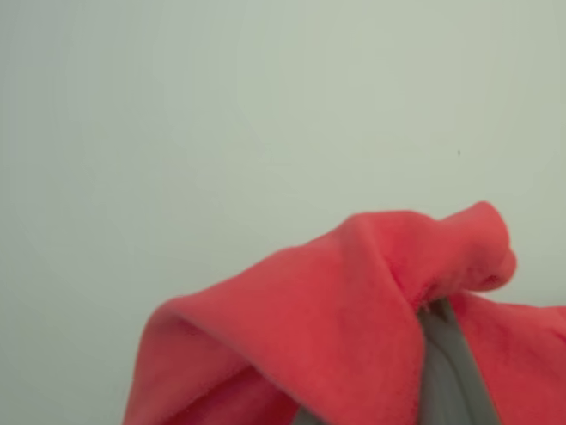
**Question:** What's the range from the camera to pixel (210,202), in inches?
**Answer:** Around 28.8 inches.

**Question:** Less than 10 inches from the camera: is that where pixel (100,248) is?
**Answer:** No.

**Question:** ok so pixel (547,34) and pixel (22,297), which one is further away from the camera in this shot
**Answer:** Pixel (22,297).

